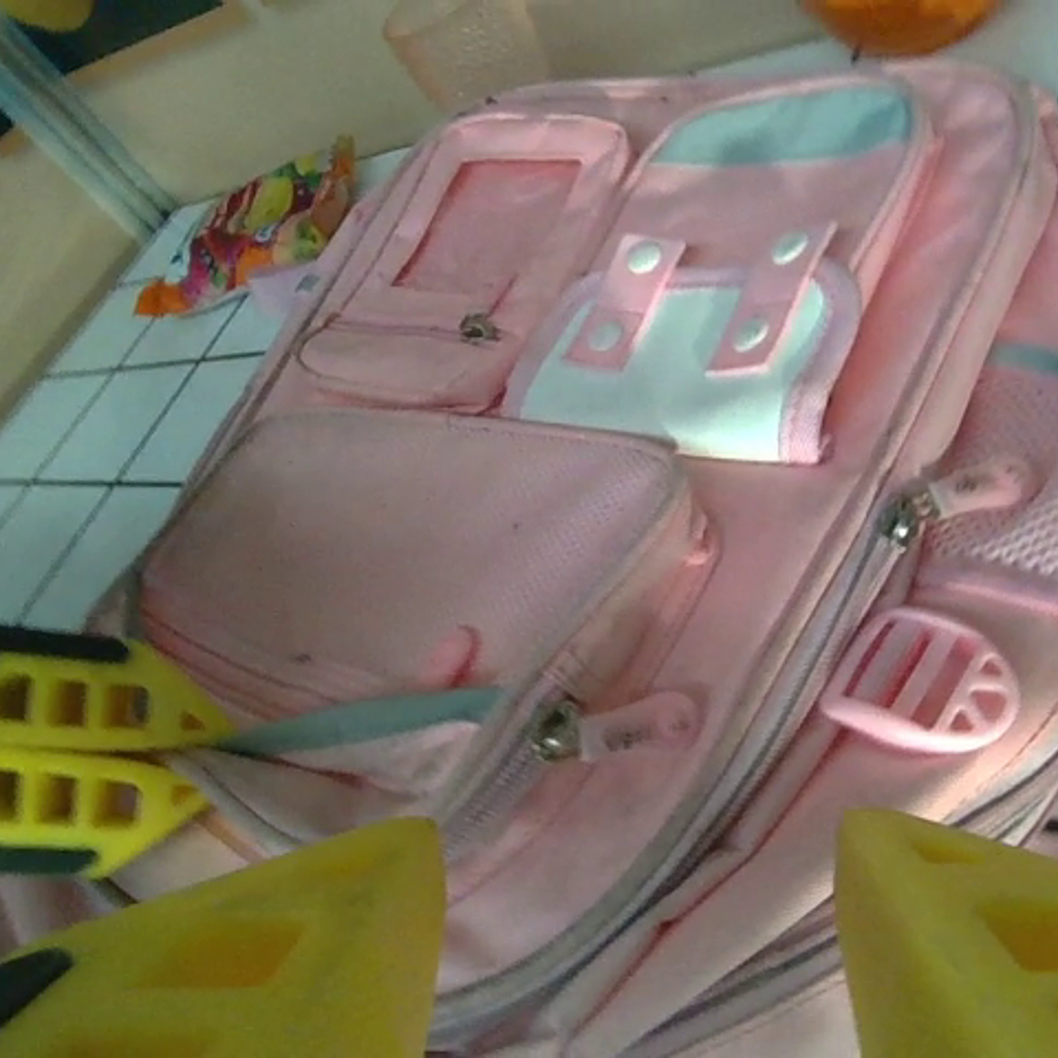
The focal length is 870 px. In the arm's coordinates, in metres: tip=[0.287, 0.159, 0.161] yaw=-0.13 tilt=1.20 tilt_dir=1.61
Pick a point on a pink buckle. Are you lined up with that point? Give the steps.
Pink buckle: pixel (642, 265)
Spot straight below the gripper: (832, 1020)
Error right in the image ≈ -0.023 m
Error up in the image ≈ 0.231 m
Image right, in the arm's axes = (cos(yaw), sin(yaw)) = (cos(-0.13), sin(-0.13)) = (0.992, -0.130)
Image up, in the arm's axes = (-sin(yaw), cos(yaw)) = (0.130, 0.992)
Move = error right * image right + error up * image up = -0.023 * (0.992, -0.130) + 0.231 * (0.130, 0.992) = (0.007, 0.232) m
Goal = tip + move = (0.287, 0.159) + (0.007, 0.232) = (0.294, 0.391) m
Length of the move = sqrt(0.007^2 + 0.232^2) = 0.232 m
Lined up (within 0.02 m)? 0.232 >= 0.02, so no
